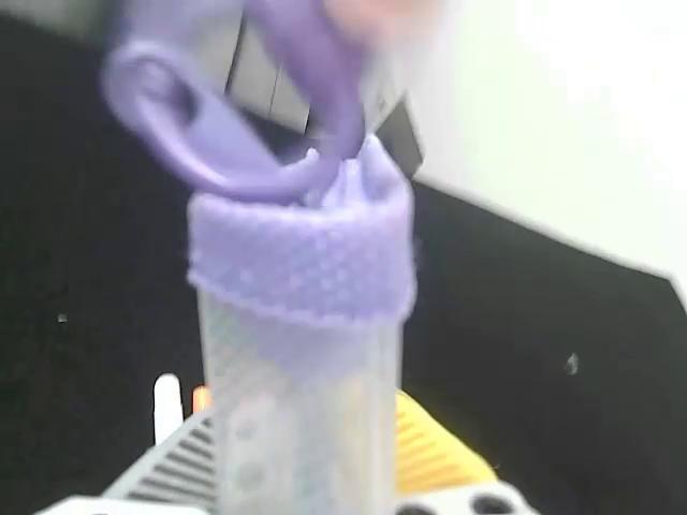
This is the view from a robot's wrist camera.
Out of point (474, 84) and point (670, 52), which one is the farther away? Point (474, 84).
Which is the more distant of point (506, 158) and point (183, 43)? Point (506, 158).
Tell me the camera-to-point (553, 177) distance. 870 mm.
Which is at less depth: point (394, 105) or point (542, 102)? Point (542, 102).
